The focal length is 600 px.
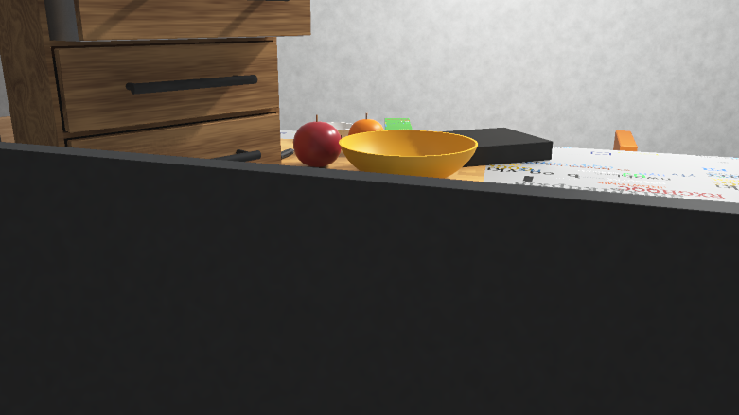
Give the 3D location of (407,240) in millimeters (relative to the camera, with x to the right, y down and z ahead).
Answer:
(22, 19, 344)

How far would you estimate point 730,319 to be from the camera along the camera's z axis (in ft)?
0.987

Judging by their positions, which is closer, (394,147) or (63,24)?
(63,24)

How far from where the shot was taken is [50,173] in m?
0.417

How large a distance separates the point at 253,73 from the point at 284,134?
1.341 feet

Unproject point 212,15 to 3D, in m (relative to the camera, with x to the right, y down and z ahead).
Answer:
(-0.164, -0.201, 0.619)

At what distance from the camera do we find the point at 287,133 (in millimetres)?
1168

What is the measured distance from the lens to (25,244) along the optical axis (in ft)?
1.461

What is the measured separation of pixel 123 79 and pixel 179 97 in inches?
2.69

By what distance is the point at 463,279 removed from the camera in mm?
340

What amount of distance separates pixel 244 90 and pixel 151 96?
12.4cm

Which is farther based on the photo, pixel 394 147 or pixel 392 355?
pixel 394 147

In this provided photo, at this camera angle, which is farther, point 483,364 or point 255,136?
point 255,136

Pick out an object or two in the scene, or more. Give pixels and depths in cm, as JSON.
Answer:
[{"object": "bowl", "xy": [409, 147], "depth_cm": 90.3}, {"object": "box", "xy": [505, 146], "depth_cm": 91.1}]

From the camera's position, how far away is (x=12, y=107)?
697mm

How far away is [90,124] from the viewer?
2.030 feet

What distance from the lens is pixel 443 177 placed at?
0.785 meters

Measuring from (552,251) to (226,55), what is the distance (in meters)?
0.523
